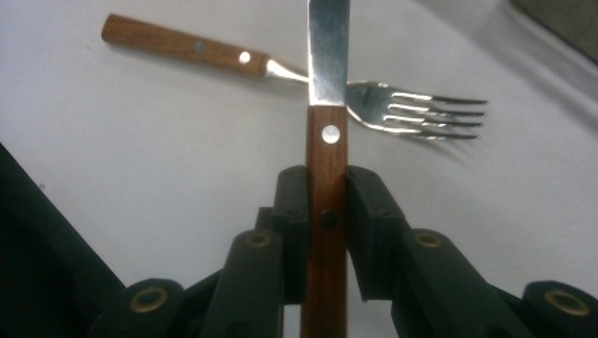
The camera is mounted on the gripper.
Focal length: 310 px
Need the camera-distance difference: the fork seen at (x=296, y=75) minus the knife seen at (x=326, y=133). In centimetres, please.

7.3

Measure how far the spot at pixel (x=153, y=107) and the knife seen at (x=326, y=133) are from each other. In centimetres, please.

12.4

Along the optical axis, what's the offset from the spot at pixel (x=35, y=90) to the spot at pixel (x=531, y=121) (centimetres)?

-3.1

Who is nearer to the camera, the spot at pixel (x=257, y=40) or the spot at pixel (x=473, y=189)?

spot at pixel (x=473, y=189)

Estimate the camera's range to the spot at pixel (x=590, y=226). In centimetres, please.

13.9

